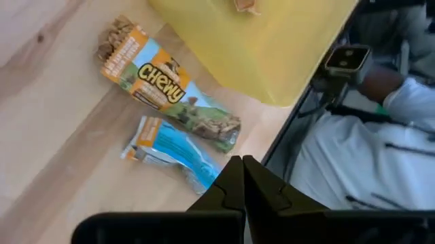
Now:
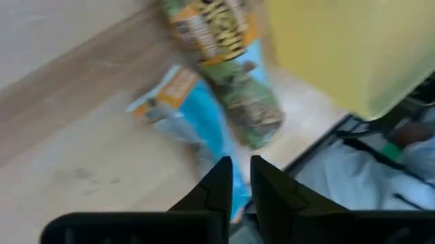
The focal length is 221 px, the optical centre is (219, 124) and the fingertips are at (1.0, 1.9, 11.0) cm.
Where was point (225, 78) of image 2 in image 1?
[179, 114]
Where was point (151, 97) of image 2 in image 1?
[133, 144]
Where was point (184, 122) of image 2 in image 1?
[160, 153]
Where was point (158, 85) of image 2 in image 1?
[135, 135]
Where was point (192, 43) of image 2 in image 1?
[147, 101]
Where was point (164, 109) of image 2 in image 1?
[142, 150]
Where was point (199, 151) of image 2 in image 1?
[183, 169]
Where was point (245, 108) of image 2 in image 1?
[204, 127]
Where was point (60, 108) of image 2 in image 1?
[77, 171]
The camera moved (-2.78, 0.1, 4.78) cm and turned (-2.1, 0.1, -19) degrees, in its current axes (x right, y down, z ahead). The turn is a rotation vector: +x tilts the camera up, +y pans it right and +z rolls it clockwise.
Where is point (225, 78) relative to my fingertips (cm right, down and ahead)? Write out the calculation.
Same point in image 1: (179, 114)
Lens distortion: small
Without the rotation = (179, 114) rotated by (2.1, -0.1, 19) degrees = (185, 93)
Disparity in x = 185 - 225 = -40 px
Pixels from centre = 185 - 219 = -34 px
Depth = (focal length * move right - pixels from centre * move ahead) / disparity = (221 * (-2.78) - (-34) * 4.78) / (-40) = (-614.38 - (-162.52)) / (-40) = -451.86 / (-40) = 11.3 cm
Right of the camera = (x - centre x) * depth / focal length = (225 - 219) * 11.3 / 221 = 0.3 cm
Down from the camera = (y - centre y) * depth / focal length = (78 - 124) * 11.3 / 221 = -2.4 cm
Offset = (right, down, depth) - fingertips = (0.3, -2.4, 11.3) - (1.0, 1.9, 11.0) = (-0.7, -4.3, 0.3) cm
Would the fingertips close on that exact spot? no
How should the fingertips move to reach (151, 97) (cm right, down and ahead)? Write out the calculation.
Same point in image 1: (133, 144)
Lens distortion: small
Without the rotation = (133, 144) rotated by (2.1, -0.1, 19) degrees = (132, 107)
Disparity in x = 132 - 151 = -19 px
Pixels from centre = 132 - 219 = -87 px
Depth = (focal length * move right - pixels from centre * move ahead) / disparity = (221 * (-2.78) - (-87) * 4.78) / (-19) = (-614.38 - (-415.86)) / (-19) = -198.52 / (-19) = 10.4 cm
Right of the camera = (x - centre x) * depth / focal length = (151 - 219) * 10.4 / 221 = -3.2 cm
Down from the camera = (y - centre y) * depth / focal length = (97 - 124) * 10.4 / 221 = -1.3 cm
Offset = (right, down, depth) - fingertips = (-3.2, -1.3, 10.4) - (1.0, 1.9, 11.0) = (-4.2, -3.2, -0.6) cm
Would the fingertips close on that exact spot? no
